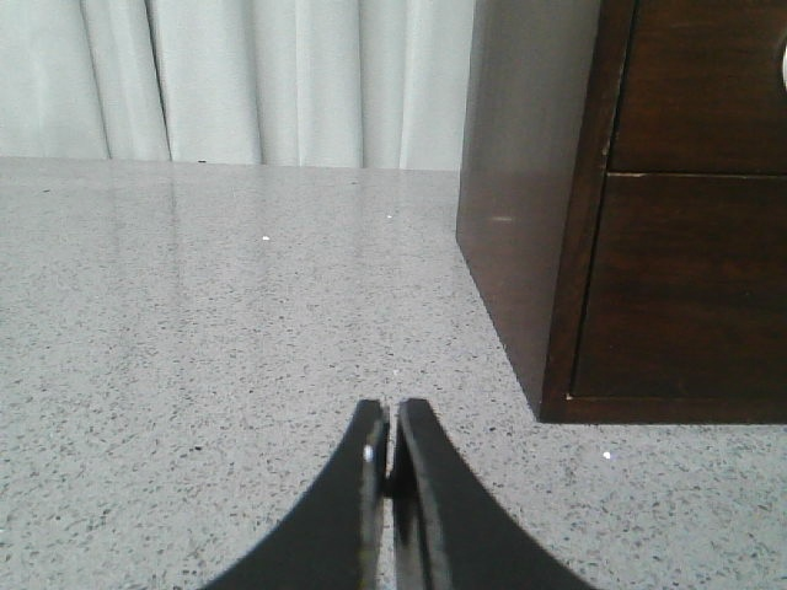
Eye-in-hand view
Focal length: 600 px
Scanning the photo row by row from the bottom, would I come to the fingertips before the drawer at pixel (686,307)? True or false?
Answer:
true
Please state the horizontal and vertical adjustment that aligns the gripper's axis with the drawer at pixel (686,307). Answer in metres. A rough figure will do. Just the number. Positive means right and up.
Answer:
[0.13, -0.03]
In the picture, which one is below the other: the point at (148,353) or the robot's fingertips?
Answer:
the robot's fingertips
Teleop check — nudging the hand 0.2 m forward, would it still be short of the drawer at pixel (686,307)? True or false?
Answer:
false
